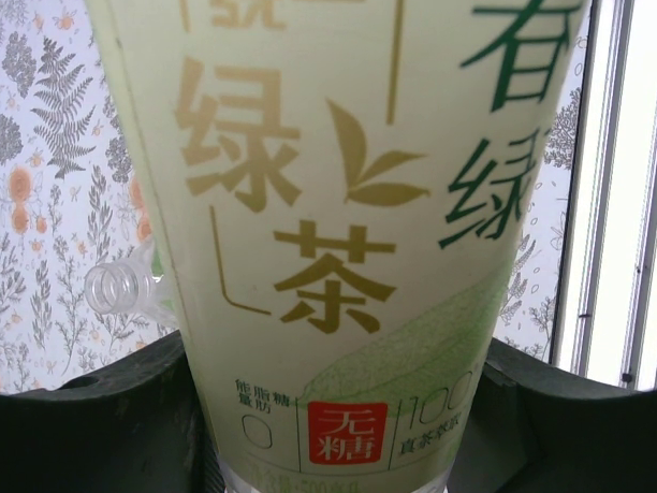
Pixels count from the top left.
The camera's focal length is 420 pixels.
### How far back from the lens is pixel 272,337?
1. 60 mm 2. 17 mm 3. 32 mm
1

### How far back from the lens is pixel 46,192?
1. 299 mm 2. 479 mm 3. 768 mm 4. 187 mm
2

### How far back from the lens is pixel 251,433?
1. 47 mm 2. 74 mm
2

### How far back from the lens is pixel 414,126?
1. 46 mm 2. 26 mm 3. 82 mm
1

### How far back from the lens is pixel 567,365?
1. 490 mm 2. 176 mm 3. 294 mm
3

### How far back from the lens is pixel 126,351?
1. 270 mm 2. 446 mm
2

